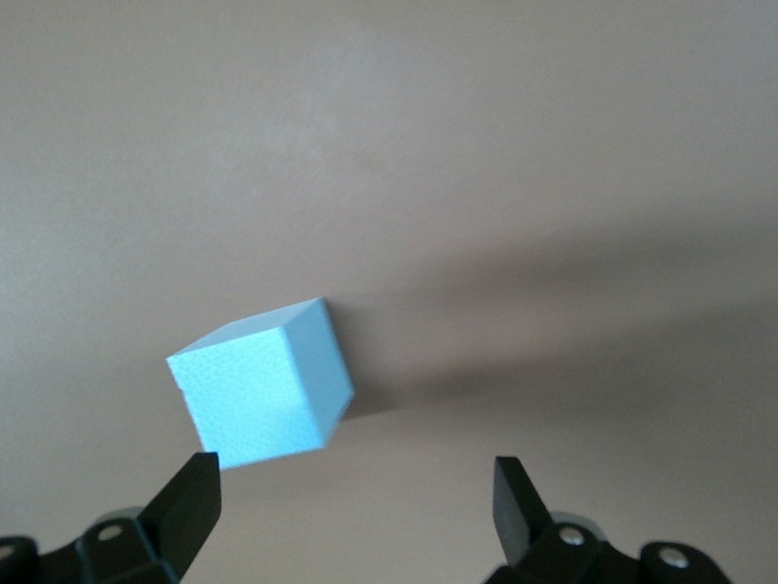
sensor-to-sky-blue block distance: 0.216 m
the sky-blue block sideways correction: left 0.048 m
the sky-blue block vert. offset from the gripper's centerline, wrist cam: up 0.013 m
